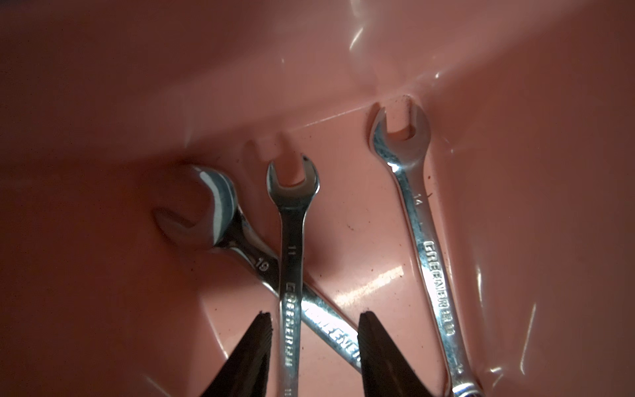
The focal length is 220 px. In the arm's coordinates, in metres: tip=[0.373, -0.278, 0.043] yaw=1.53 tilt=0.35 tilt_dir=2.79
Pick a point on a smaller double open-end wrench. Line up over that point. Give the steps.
Smaller double open-end wrench: at (292, 199)
Spot straight below the gripper: (310, 293)
Error right in the picture ≈ -0.009 m
Error up in the picture ≈ 0.047 m
Picture right, in the arm's axes = (cos(yaw), sin(yaw)) = (cos(1.53), sin(1.53)) = (0.041, 0.999)
Picture up, in the arm's axes = (-sin(yaw), cos(yaw)) = (-0.999, 0.041)
Move = error right * picture right + error up * picture up = -0.009 * (0.041, 0.999) + 0.047 * (-0.999, 0.041) = (-0.047, -0.007) m
New position = tip + move = (0.373, -0.278) + (-0.047, -0.007) = (0.326, -0.285) m
Distance to move = sqrt((-0.047)^2 + (-0.007)^2) = 0.048 m
Lined up before the move (within 0.02 m)? 0.048 >= 0.02, so no
